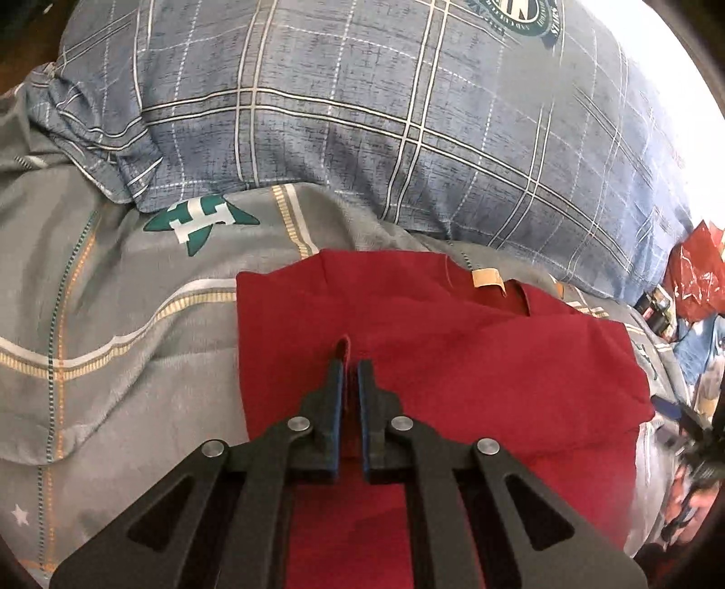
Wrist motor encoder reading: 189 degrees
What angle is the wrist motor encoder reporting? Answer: The wrist motor encoder reads 189 degrees.
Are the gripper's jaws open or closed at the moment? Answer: The jaws are nearly closed, with only a narrow gap between the tips.
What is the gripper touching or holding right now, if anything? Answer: A piece of red fabric
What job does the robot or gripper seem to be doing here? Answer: Folding or handling a garment
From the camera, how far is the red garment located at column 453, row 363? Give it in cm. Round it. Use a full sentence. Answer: The camera is separated from the red garment located at column 453, row 363 by 15 cm.
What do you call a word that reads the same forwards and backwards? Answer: A palindrome
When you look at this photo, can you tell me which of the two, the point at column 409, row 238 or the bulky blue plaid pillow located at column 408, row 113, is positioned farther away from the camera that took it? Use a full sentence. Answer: Of the point at column 409, row 238 and the bulky blue plaid pillow located at column 408, row 113, the one sitting further away is the point at column 409, row 238.
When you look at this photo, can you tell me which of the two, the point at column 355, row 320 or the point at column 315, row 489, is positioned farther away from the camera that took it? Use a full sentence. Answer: Checking the point at column 355, row 320 against the point at column 315, row 489, the farther from the camera turns out to be the point at column 355, row 320.
